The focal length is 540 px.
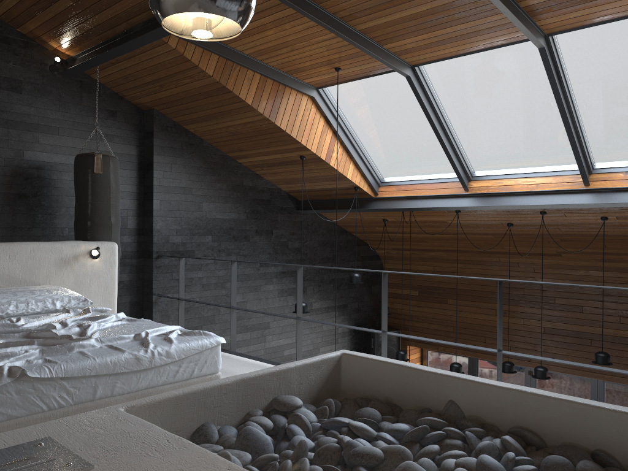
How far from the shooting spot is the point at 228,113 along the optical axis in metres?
5.96

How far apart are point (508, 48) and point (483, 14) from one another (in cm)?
74

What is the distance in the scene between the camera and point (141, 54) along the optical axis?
5.24 meters

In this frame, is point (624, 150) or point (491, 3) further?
point (624, 150)

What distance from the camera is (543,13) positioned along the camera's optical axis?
4.22m

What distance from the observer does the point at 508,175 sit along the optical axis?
6.07 meters

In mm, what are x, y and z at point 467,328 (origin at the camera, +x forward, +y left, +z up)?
(8694, -2446, -1503)

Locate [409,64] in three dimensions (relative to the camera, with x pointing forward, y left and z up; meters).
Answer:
(5.39, -0.95, 1.69)

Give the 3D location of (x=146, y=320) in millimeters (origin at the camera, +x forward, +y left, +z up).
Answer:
(3473, 1071, -550)

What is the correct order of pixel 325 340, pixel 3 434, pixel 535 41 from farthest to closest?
pixel 325 340, pixel 535 41, pixel 3 434

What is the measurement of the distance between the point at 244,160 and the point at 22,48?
2.79 metres

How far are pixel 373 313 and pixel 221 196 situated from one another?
12.6 ft

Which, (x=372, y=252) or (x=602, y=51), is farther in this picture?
(x=372, y=252)

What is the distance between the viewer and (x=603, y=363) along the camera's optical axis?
5912 mm

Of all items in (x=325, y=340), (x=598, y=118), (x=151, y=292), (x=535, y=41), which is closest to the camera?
(x=535, y=41)

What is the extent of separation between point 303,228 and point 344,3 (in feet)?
14.0

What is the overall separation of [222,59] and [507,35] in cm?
265

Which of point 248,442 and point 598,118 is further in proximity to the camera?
point 598,118

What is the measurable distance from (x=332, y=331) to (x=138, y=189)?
391 cm

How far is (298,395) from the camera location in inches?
103

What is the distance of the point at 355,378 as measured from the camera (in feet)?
9.19

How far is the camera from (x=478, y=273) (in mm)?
8541

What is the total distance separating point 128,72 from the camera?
5670 millimetres
